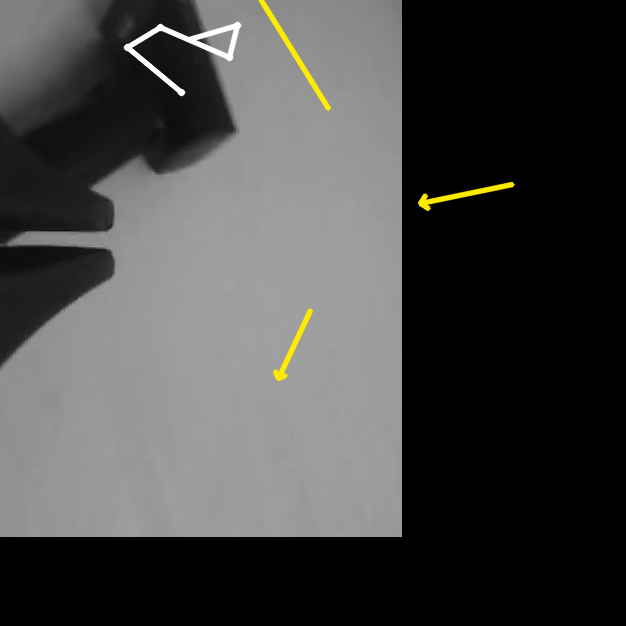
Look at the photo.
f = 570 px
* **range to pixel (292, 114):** 428 mm
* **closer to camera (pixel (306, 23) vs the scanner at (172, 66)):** The scanner at (172, 66)
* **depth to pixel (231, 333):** 341 mm
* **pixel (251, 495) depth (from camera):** 322 mm
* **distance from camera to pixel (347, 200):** 440 mm
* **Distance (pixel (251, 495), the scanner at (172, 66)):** 236 mm
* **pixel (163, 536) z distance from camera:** 287 mm
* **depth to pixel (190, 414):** 312 mm
